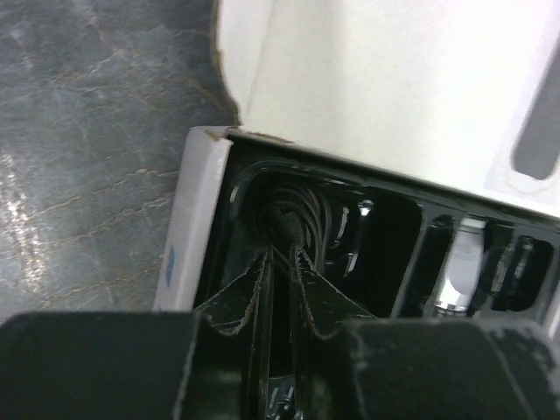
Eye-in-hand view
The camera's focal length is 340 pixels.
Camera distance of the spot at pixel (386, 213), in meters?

The estimated depth of the spot at pixel (386, 213) from the camera is 0.190 meters.

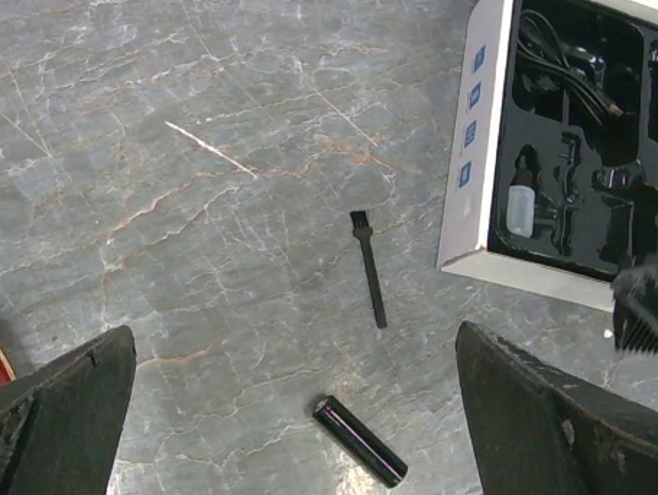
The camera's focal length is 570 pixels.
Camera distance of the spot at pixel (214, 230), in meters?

The estimated depth of the spot at pixel (214, 230) from the camera is 0.359 meters.

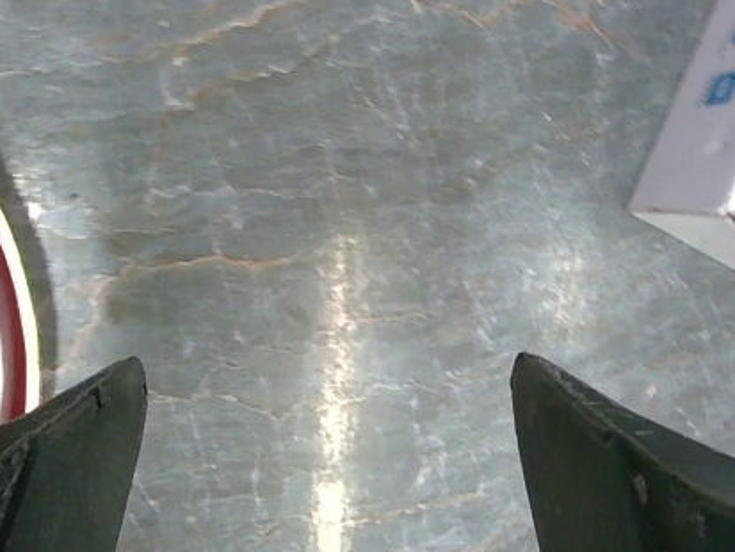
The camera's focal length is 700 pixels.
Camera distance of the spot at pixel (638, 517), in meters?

The estimated depth of the spot at pixel (638, 517) from the camera is 0.089 meters.

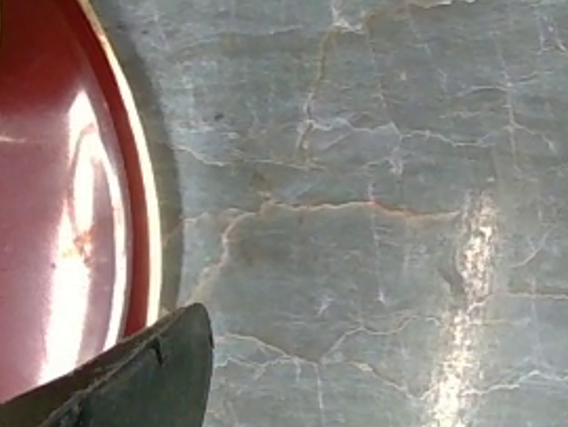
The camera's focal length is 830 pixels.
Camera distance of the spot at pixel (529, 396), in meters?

The estimated depth of the spot at pixel (529, 396) from the camera is 0.301 meters.

